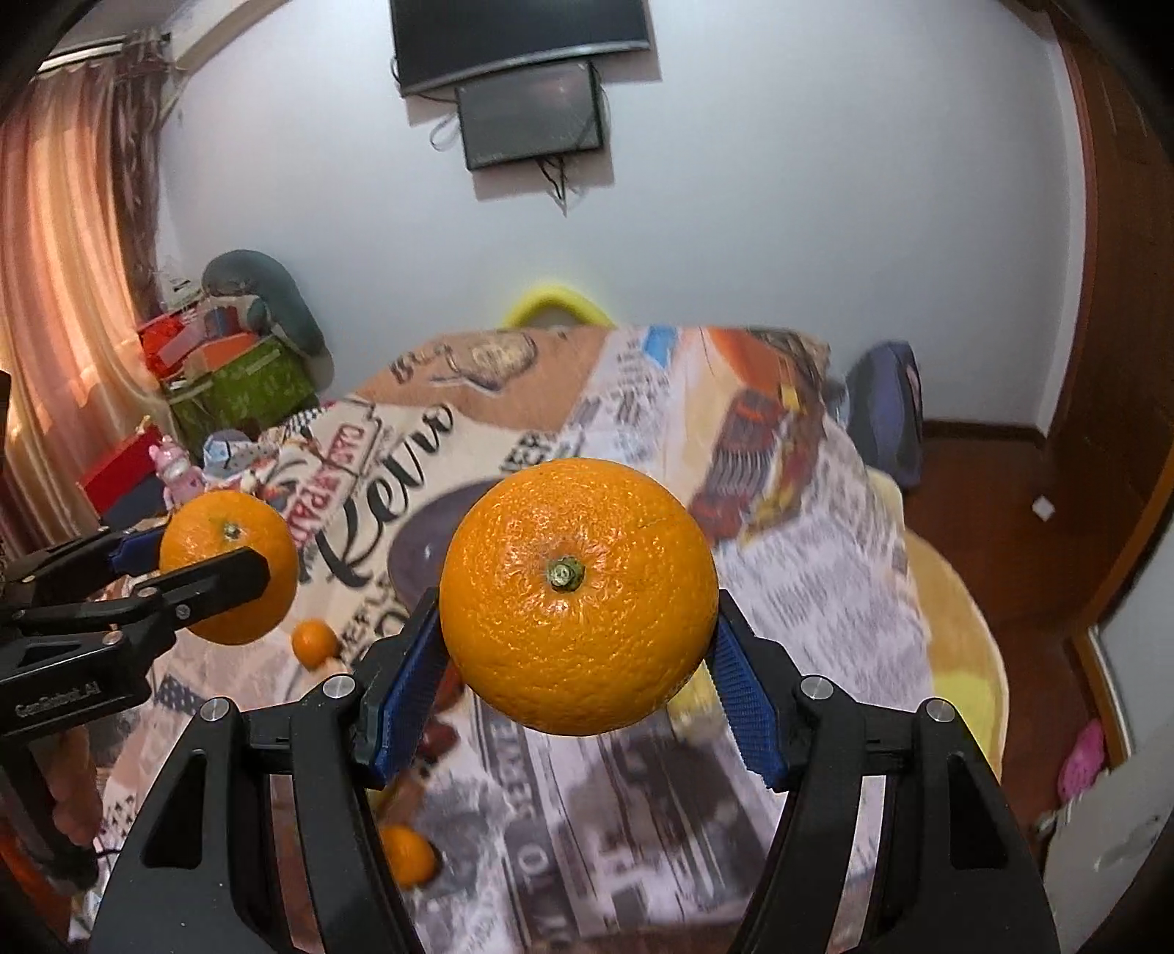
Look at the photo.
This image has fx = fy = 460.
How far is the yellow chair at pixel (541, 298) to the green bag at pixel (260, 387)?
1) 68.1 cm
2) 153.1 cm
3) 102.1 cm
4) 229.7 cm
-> 3
